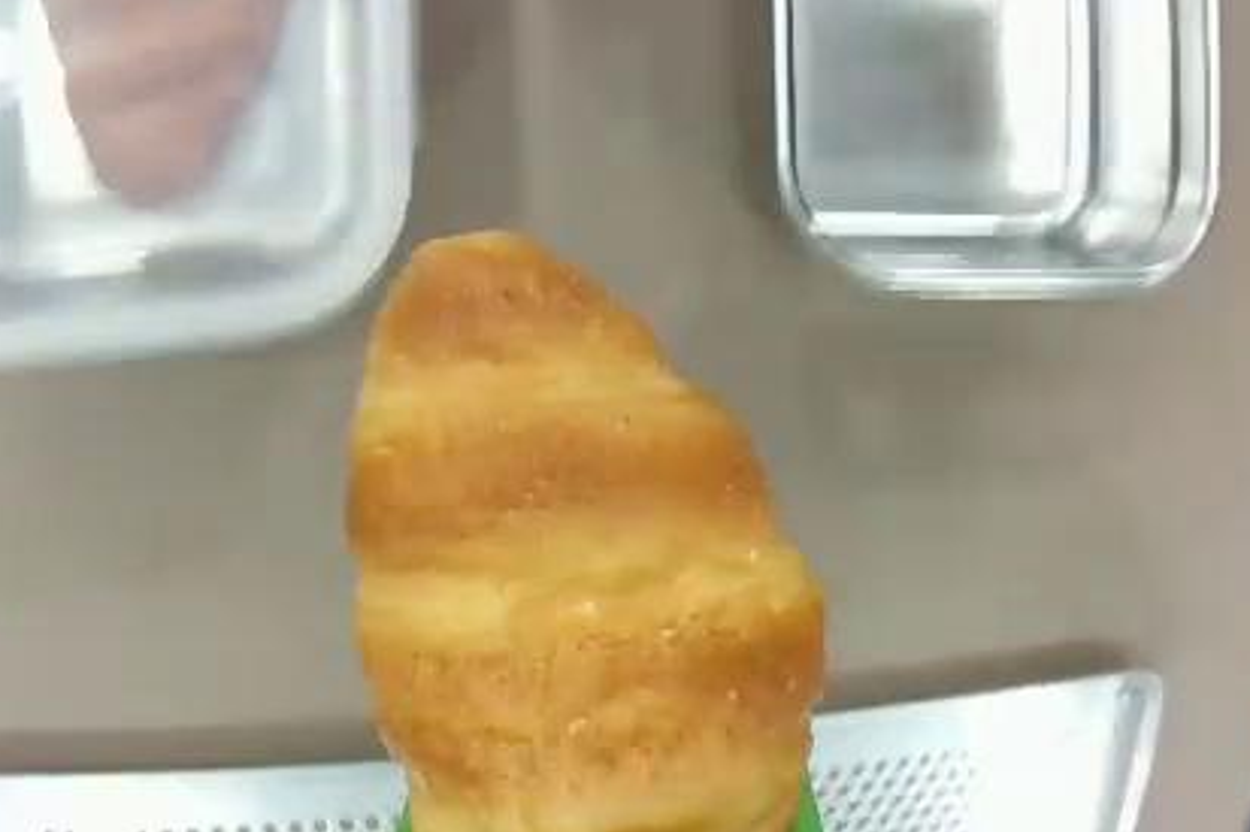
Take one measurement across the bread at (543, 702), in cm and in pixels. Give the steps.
True size ≈ 4.7 cm
Opposite edges: (375, 713), (822, 684)
Size in the image = √((822 − 375)² + (713 − 684)²) = 448 px
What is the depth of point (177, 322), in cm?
21.1
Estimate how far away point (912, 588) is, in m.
0.329
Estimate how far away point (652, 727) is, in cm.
10.2
